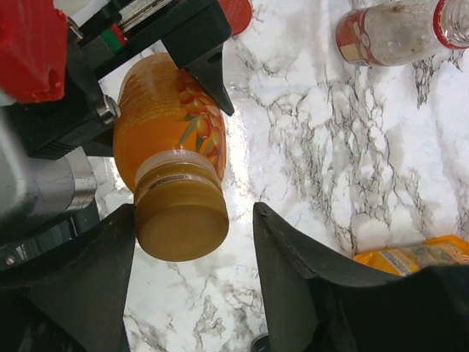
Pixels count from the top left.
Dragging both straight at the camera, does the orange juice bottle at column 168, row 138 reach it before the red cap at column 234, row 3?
yes
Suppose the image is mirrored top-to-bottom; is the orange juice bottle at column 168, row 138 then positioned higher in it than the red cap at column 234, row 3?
yes
